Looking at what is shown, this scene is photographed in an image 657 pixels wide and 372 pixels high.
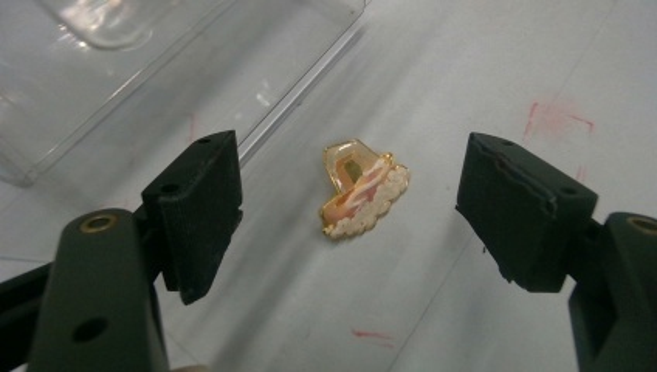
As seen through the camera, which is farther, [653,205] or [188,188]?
[653,205]

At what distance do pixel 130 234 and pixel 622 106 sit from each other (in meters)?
0.180

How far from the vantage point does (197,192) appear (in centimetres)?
7.8

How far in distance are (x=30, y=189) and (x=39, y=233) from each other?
1.9 cm

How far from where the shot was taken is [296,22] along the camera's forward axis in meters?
0.155

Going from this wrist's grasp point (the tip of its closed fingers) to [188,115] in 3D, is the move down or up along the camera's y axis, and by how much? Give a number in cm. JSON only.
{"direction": "up", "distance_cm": 2.5}

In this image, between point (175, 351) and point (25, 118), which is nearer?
point (175, 351)

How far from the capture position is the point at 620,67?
14.3 centimetres

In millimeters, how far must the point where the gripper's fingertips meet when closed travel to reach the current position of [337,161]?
11

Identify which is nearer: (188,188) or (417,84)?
(188,188)

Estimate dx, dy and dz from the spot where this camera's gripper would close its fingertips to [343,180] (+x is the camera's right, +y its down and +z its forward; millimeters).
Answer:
(0, 3, 10)

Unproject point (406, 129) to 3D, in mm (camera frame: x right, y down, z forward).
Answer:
(32, -23, 136)

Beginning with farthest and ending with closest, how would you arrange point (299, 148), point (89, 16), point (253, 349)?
point (89, 16) → point (299, 148) → point (253, 349)

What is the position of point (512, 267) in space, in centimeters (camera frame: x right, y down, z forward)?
(4.7, 2.1, 8.5)

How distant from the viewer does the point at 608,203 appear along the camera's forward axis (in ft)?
0.404

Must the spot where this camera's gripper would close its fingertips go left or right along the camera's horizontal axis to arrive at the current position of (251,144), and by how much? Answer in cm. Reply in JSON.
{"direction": "left", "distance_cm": 3.6}

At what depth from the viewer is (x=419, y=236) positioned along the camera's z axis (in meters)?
0.121

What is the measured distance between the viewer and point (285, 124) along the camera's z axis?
0.138m

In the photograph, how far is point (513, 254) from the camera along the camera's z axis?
85mm

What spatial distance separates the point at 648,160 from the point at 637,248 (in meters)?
0.094

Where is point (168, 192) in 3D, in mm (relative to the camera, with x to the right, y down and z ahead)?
(-36, 1, 75)

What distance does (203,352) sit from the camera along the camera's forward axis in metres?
0.110

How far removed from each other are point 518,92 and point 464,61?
2.6 centimetres

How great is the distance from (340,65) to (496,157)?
3.29 inches

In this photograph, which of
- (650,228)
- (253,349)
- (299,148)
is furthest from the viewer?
(299,148)

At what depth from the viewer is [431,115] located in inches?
5.42

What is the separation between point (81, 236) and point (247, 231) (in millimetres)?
60
